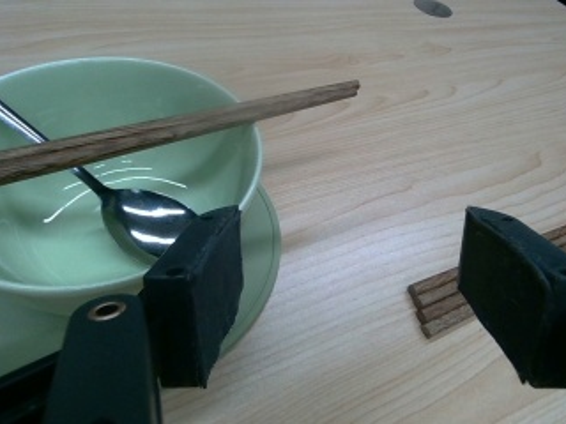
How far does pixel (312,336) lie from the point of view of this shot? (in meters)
Close to 0.186 m.
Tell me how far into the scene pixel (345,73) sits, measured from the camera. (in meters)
Maybe 0.335 m.
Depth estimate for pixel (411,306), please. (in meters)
Approximately 0.201 m.
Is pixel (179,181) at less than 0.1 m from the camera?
No
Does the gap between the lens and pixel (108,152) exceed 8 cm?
Yes
